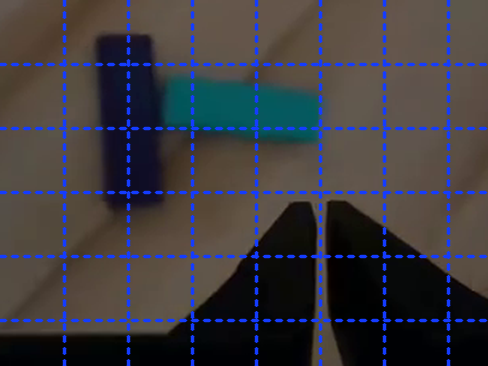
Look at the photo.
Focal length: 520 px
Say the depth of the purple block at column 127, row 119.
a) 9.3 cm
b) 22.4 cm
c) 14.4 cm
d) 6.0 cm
b
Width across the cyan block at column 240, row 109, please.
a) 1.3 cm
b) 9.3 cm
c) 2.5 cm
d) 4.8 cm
c
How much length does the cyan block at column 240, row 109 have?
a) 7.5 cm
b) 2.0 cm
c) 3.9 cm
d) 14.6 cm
a
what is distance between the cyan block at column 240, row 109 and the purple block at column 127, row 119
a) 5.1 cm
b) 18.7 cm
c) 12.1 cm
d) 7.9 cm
a
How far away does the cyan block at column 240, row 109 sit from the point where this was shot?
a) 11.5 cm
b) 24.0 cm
b
